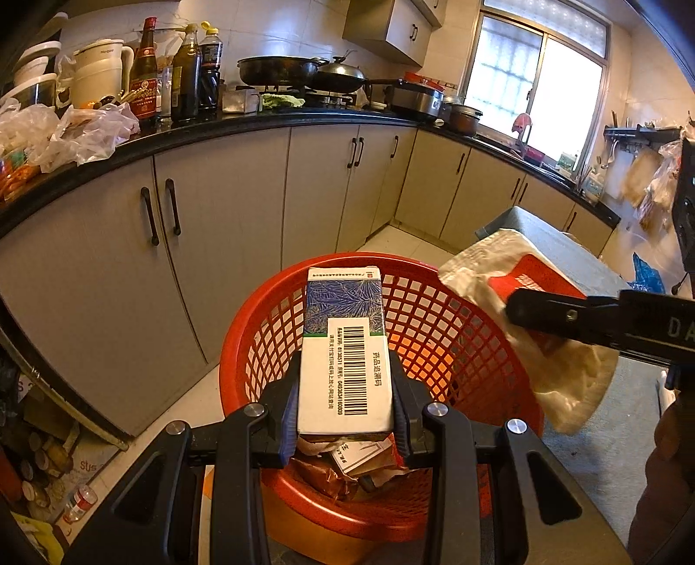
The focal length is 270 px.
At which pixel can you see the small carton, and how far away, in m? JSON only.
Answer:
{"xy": [345, 352], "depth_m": 0.101}

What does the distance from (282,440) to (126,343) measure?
63.0 cm

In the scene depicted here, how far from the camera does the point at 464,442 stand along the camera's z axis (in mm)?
61

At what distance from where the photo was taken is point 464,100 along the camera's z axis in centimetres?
159.8

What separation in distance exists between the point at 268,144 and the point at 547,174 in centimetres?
161.8

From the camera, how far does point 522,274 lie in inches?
5.22

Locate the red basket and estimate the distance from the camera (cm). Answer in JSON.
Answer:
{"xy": [435, 313], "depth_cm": 22.8}

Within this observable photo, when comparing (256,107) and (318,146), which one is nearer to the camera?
(256,107)

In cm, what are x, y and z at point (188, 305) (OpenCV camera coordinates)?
(-40.7, 4.3, 60.5)

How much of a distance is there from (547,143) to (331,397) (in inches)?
92.21

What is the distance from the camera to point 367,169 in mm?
1131

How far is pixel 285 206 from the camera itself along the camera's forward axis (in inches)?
30.71

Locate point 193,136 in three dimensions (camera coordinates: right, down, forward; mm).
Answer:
(-294, -295, 392)

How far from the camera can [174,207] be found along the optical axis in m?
0.433

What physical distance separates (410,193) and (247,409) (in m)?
1.794

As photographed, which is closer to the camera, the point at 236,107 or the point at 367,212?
the point at 236,107

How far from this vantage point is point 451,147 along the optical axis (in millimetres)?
1359

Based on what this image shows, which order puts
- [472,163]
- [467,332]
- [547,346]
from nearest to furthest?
1. [547,346]
2. [467,332]
3. [472,163]

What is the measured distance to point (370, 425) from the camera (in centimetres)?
8.4
